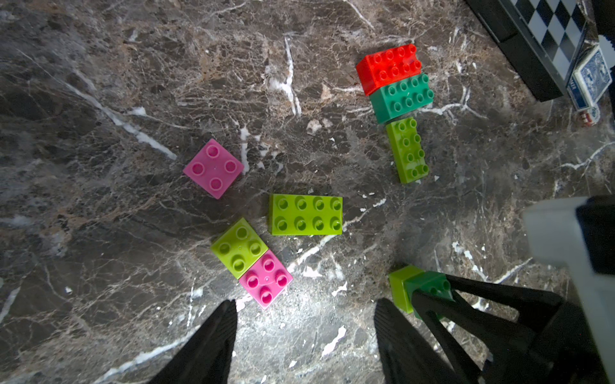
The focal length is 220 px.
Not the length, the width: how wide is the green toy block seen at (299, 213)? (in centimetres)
3.1 cm
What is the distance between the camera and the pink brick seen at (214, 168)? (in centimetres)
16.3 cm
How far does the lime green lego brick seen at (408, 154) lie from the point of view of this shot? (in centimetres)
22.9 cm
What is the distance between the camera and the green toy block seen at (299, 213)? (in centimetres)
18.2 cm
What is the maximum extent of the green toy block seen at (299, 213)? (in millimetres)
65 mm
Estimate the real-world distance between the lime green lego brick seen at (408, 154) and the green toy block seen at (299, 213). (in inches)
5.3 in
